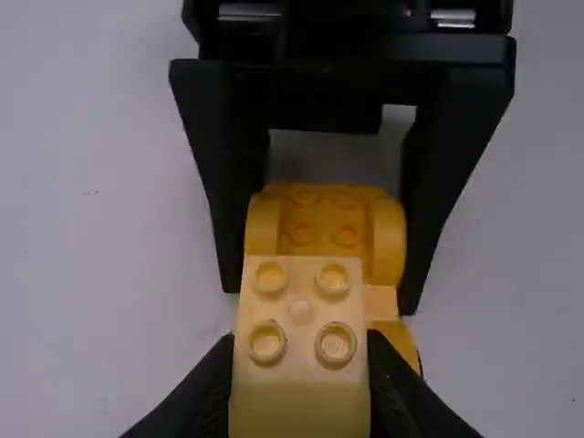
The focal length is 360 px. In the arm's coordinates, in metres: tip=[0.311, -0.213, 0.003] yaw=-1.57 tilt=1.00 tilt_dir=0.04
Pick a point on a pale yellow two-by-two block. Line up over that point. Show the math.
Pale yellow two-by-two block: pixel (301, 306)
Going straight down, the gripper lands at: (301, 351)
Offset right in the image ~ 0.001 m
Offset up in the image ~ 0.009 m
Image right, in the arm's axes = (cos(yaw), sin(yaw)) = (cos(-1.57), sin(-1.57)) = (0.001, -1.000)
Image up, in the arm's axes = (-sin(yaw), cos(yaw)) = (1.000, 0.001)
Move = offset right * image right + offset up * image up = 0.001 * (0.001, -1.000) + 0.009 * (1.000, 0.001) = (0.009, -0.001) m
New position = tip + move = (0.311, -0.213) + (0.009, -0.001) = (0.320, -0.214) m
Distance to move = sqrt(0.009**2 + (-0.001)**2) = 0.009 m
Lined up to begin with (within 0.02 m)? 0.009 < 0.02, so yes
